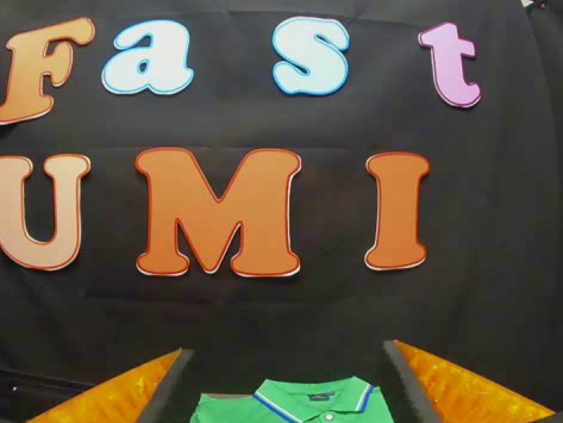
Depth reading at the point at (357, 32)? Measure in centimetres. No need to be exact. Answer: 90 cm
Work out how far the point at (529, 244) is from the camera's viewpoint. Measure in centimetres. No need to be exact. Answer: 94 cm
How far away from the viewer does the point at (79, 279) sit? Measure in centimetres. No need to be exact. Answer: 81 cm
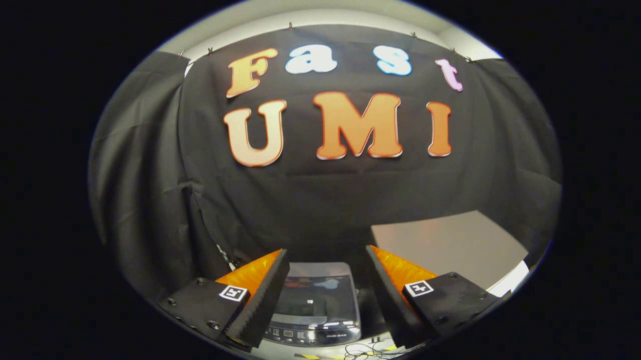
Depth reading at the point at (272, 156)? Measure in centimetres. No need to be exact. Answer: 64 cm
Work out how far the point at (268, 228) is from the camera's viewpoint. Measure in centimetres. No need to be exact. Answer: 76 cm
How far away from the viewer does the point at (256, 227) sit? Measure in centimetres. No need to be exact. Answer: 76 cm
